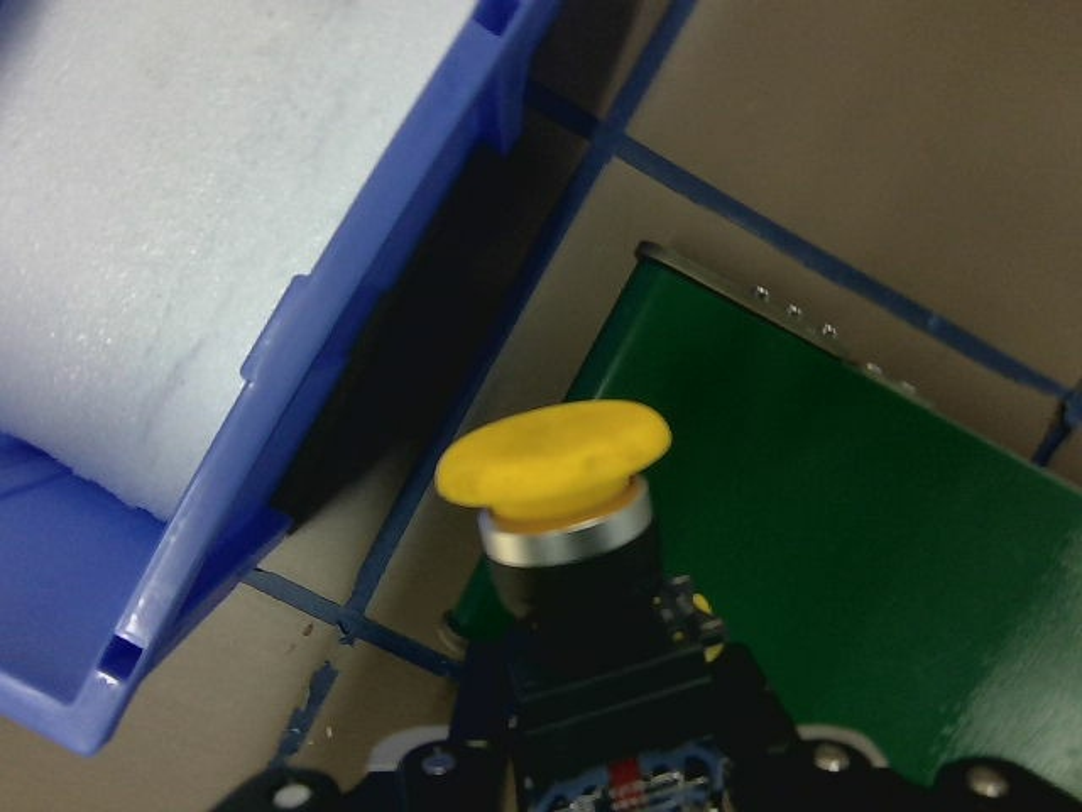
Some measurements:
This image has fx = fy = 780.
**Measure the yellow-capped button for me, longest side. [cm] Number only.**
4.4

